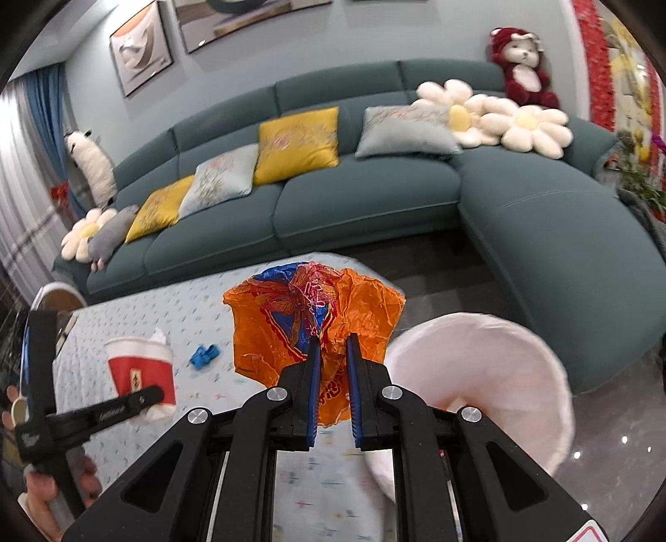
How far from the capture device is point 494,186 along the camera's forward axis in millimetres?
660

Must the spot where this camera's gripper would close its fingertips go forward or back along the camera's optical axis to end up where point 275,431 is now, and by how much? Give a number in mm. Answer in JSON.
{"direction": "back", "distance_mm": 64}

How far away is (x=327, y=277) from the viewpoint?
127 millimetres

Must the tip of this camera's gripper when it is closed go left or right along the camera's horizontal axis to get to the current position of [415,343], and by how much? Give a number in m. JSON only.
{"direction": "right", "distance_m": 0.096}

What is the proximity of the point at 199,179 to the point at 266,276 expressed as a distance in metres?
1.260

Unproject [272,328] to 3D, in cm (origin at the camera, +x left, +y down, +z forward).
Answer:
(3.7, 2.9, 15.1)

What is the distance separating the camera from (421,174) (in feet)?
2.729

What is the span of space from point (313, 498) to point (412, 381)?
21.7 centimetres

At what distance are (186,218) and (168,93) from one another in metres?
1.041

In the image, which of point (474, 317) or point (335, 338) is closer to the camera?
point (335, 338)

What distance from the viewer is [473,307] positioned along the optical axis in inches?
33.35

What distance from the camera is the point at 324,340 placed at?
0.370 ft

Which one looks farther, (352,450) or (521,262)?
(521,262)

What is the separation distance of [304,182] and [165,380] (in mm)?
907

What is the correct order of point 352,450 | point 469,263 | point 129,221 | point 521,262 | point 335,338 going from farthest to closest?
point 129,221
point 469,263
point 521,262
point 352,450
point 335,338

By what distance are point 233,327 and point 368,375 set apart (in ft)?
1.265

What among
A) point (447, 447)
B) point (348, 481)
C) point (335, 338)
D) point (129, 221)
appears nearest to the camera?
point (447, 447)

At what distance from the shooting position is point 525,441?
223mm

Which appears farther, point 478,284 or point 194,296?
point 478,284

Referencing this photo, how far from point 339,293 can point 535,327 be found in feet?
1.720

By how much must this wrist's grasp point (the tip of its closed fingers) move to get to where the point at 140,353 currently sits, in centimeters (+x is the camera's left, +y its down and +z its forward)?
(19.5, 3.6, 6.8)

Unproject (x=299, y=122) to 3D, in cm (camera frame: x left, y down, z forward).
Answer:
(17.0, -75.0, 106.0)

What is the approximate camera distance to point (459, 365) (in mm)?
347

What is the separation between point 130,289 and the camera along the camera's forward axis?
3.369 ft

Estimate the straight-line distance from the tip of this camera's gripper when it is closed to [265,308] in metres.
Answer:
0.052

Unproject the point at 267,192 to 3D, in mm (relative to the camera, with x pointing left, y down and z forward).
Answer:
(286, -371, 1023)

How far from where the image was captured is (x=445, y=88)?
40.07 inches
